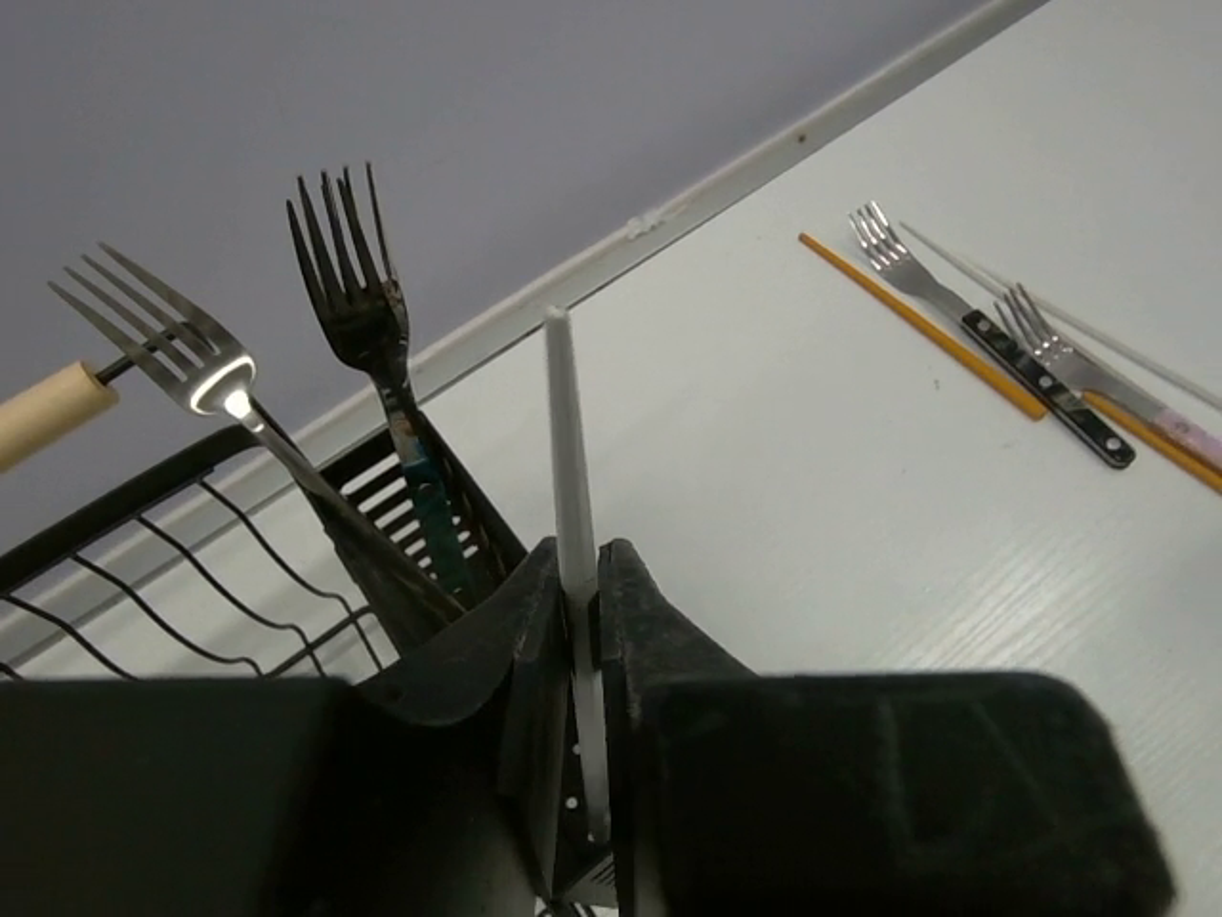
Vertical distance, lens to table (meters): 0.361
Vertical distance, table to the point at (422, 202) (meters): 0.092
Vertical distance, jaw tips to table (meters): 0.227
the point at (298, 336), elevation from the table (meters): 0.057
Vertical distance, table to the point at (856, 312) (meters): 0.000
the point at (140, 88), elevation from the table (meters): 0.209
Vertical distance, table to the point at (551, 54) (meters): 0.132
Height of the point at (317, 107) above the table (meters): 0.168
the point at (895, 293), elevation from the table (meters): 0.000
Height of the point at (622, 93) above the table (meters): 0.088
